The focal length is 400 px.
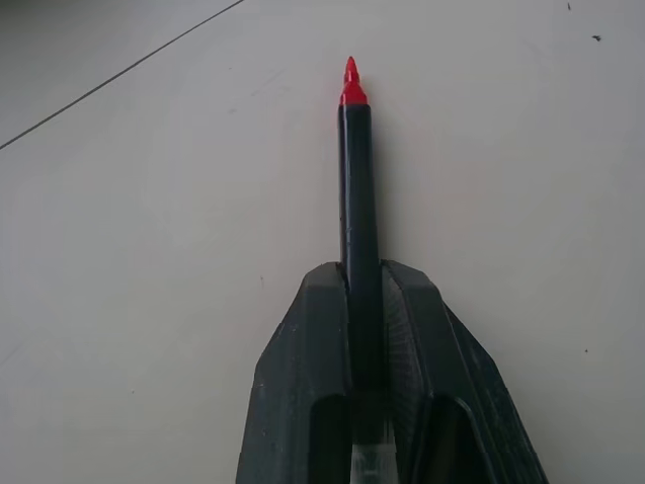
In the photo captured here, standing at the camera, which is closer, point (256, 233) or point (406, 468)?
point (406, 468)

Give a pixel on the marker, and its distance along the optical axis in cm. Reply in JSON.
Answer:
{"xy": [359, 202], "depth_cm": 10.1}

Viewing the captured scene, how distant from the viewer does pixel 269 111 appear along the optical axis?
0.129 meters

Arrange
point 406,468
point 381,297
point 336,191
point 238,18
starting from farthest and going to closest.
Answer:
point 238,18 > point 336,191 > point 381,297 > point 406,468

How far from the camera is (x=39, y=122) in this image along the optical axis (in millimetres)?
138

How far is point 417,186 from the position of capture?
11.5 cm

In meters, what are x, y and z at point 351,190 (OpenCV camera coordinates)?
(0.007, -0.013, 0.102)

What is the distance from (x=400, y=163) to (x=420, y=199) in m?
0.013

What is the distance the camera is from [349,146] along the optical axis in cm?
10.7

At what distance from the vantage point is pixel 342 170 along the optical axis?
106mm

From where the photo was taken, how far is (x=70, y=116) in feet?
0.455

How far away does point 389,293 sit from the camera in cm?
8.5

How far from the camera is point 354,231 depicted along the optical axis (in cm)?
9.6

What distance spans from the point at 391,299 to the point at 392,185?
0.044m

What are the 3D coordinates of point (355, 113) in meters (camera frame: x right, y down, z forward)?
(0.009, -0.035, 0.110)

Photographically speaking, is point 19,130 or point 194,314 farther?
point 19,130

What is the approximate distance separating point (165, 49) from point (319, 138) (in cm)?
7.4
